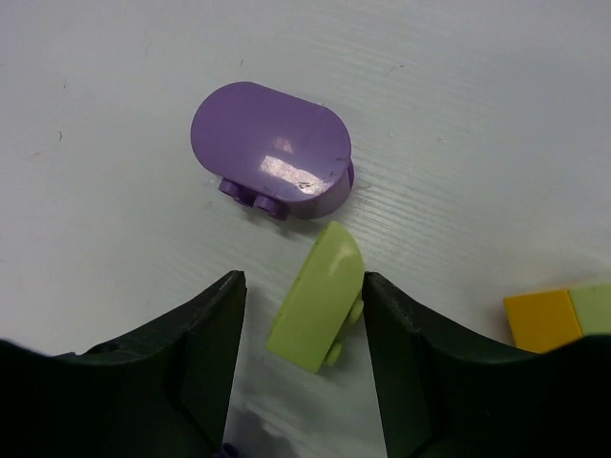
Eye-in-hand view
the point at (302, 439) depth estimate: 14.6 cm
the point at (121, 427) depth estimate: 5.8 cm
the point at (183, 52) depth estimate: 18.5 cm
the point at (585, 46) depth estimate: 15.4 cm
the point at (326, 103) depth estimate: 16.8 cm
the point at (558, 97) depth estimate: 15.2 cm
